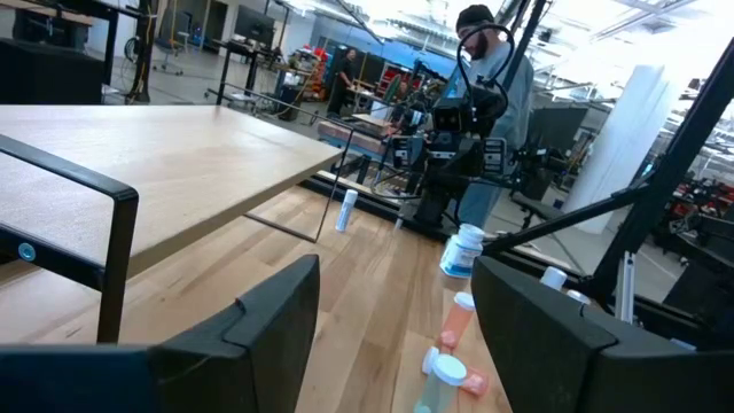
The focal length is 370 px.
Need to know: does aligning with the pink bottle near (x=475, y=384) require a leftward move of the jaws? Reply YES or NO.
NO
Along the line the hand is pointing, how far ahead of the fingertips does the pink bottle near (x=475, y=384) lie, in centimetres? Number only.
19
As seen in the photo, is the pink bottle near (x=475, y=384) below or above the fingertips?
below
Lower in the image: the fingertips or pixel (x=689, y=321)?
pixel (x=689, y=321)
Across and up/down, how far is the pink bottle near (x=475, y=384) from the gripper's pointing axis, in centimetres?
9 to the right, 23 down
